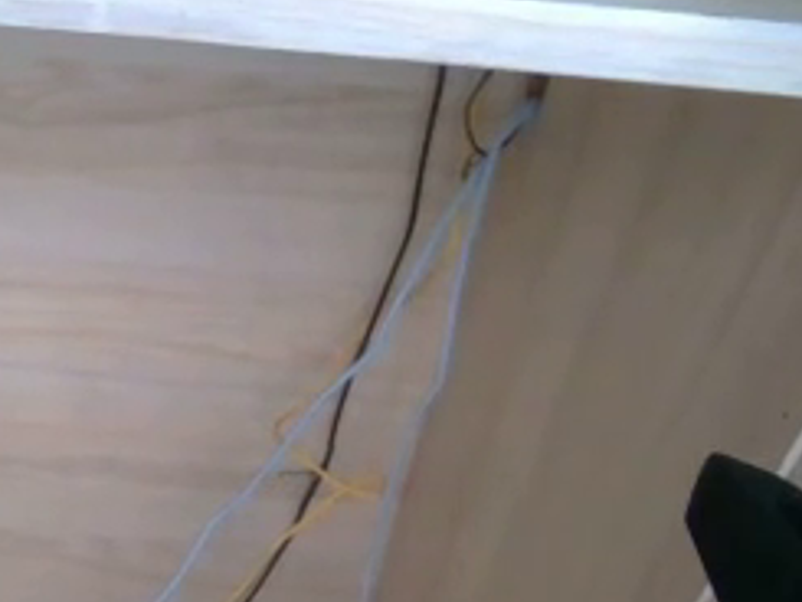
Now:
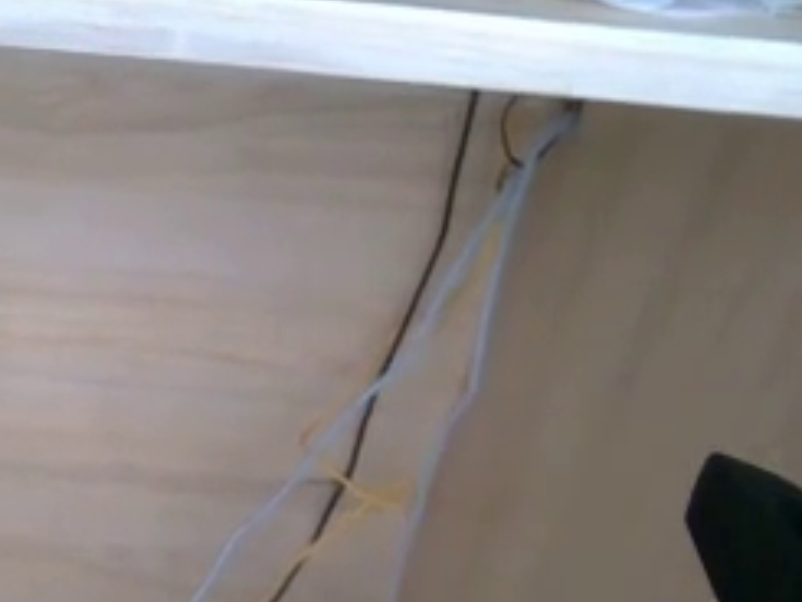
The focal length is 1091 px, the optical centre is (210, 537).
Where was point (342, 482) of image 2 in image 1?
[318, 473]
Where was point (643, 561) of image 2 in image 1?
[598, 539]
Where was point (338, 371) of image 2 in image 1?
[313, 362]
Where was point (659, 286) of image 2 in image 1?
[614, 270]
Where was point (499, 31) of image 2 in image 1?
[406, 2]
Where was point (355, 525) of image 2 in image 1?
[327, 515]
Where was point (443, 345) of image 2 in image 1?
[415, 335]
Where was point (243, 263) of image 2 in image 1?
[217, 254]
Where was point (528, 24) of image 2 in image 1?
out of view
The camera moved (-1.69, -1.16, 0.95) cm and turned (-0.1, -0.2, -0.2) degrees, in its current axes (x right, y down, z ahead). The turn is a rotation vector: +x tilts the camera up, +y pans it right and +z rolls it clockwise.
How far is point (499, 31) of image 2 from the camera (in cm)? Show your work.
Match in image 1: (406, 2)
Lens distortion: small
Without the rotation = (406, 2) rotated by (0.1, 0.2, 0.2) degrees = (412, 0)
Disparity in x = 412 - 499 = -87 px
Pixels from centre = 412 - 210 = 202 px
Depth = (focal length * move right - pixels from centre * move ahead) / disparity = (1091 * (-1.69) - 202 * 0.95) / (-87) = (-1843.79 - 191.9) / (-87) = -2035.69 / (-87) = 23.4 cm
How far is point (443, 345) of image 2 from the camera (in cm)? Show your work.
Match in image 1: (415, 335)
Lens distortion: small
Without the rotation = (415, 335) rotated by (0.1, 0.2, 0.2) degrees = (420, 334)
Disparity in x = 420 - 443 = -23 px
Pixels from centre = 420 - 210 = 210 px
Depth = (focal length * move right - pixels from centre * move ahead) / disparity = (1091 * (-1.69) - 210 * 0.95) / (-23) = (-1843.79 - 199.5) / (-23) = -2043.29 / (-23) = 88.8 cm
